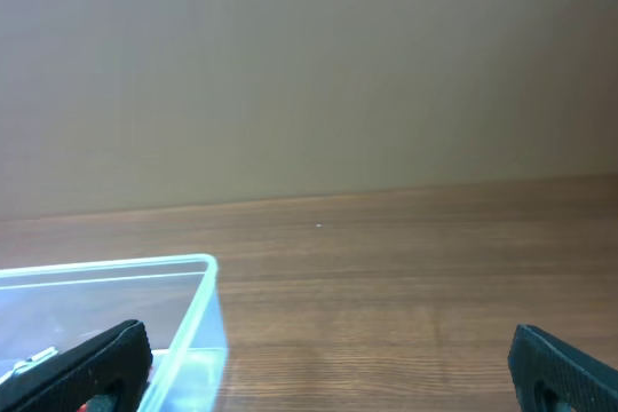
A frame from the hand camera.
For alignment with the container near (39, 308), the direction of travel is left.
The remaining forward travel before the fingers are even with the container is 19 centimeters.
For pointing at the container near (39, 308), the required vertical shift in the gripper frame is down.
